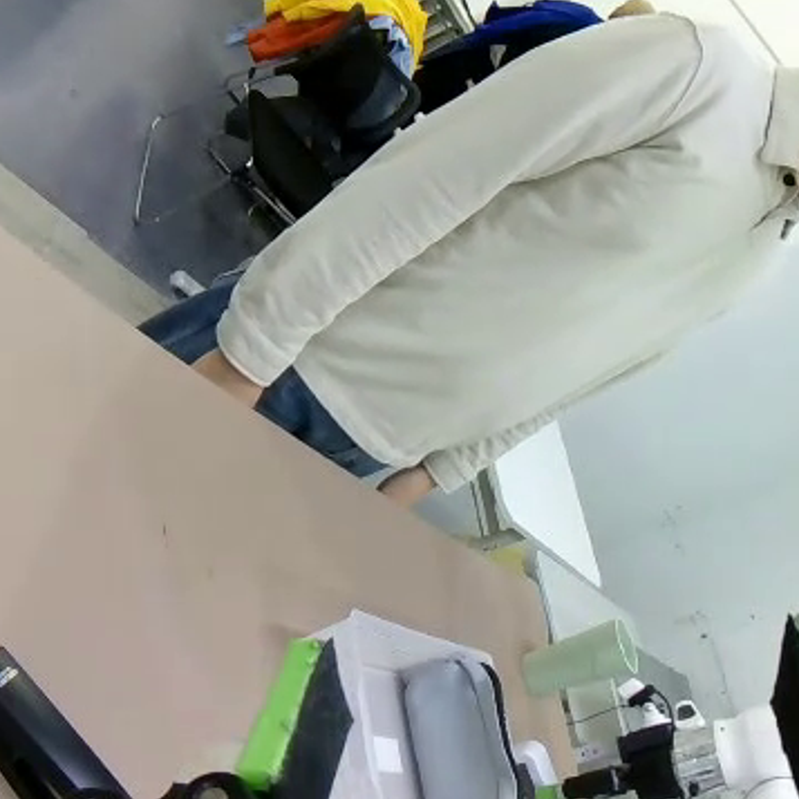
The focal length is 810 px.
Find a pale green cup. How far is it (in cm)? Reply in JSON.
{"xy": [600, 654], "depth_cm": 113.7}
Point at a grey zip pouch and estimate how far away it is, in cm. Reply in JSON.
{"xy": [457, 721], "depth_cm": 75.4}
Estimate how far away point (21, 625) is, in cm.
41.4
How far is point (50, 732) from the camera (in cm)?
35.3
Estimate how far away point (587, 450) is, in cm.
312.6
